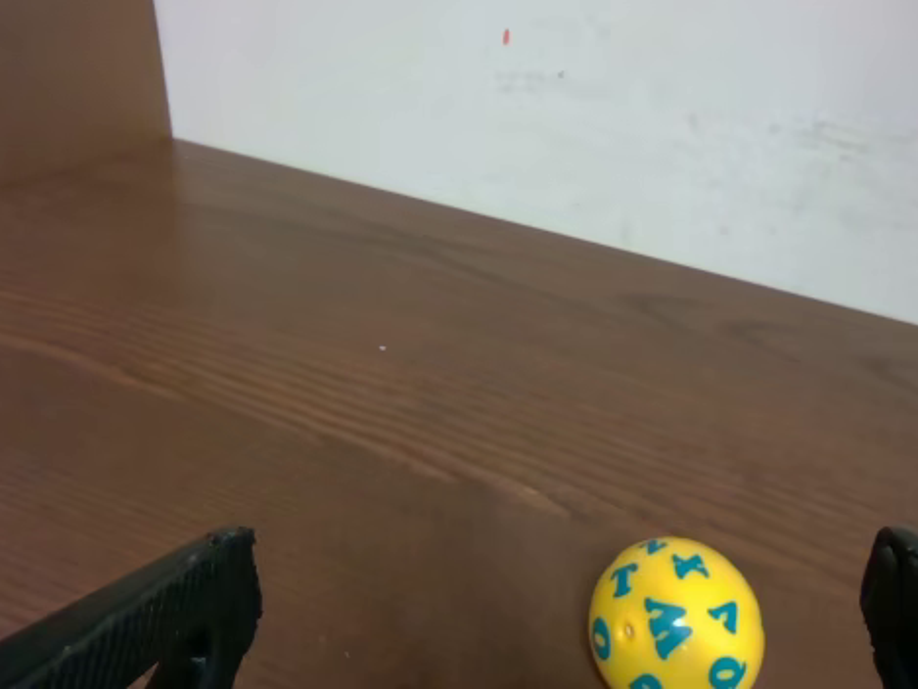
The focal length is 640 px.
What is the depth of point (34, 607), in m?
0.24
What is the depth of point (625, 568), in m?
0.23
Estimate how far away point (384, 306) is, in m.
0.46
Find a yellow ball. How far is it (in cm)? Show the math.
Pixel: (676, 631)
Opposite edges: (590, 612), (758, 612)
Size in the image = 758 - 590 = 168 px
Actual size: about 6.0 cm
Distance from the camera = focal length * actual size / size in the image = 640 * 6.0 / 168 = 22.9 cm
